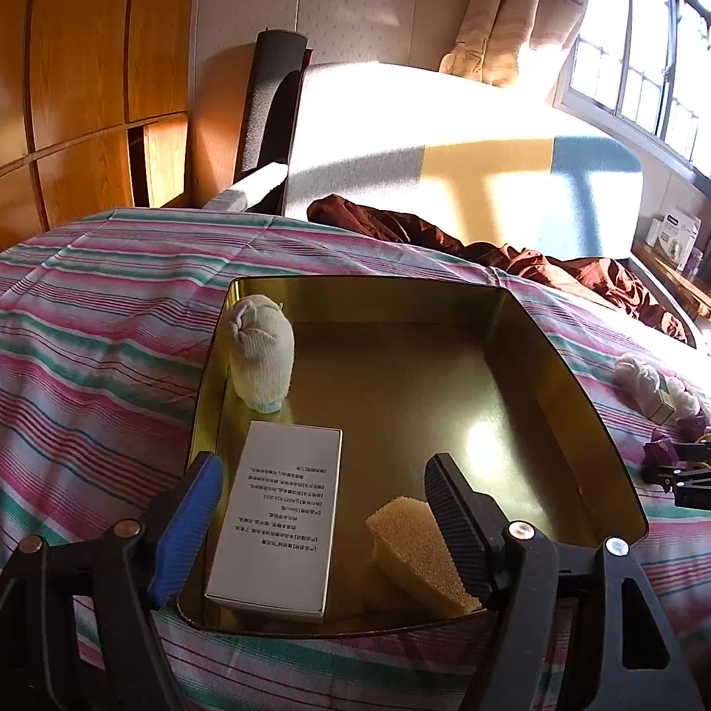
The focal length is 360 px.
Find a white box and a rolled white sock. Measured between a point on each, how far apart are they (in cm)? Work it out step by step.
White box: pixel (284, 514), depth ≈ 15.1 cm
Rolled white sock: pixel (264, 356), depth ≈ 22.9 cm
Difference across the image ≈ 7.5 cm
Depth difference = 22.9 - 15.1 = 7.8 cm
Total distance = sqrt(difference across the image^2 + depth difference^2) = sqrt(7.5^2 + 7.8^2) = 10.8 cm
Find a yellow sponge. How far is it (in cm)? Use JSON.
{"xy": [418, 548], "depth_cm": 13.4}
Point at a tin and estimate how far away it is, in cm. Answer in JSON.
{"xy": [546, 351], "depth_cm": 27.1}
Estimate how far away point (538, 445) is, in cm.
25.3
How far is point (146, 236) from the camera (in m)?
0.497
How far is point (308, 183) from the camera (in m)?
0.955
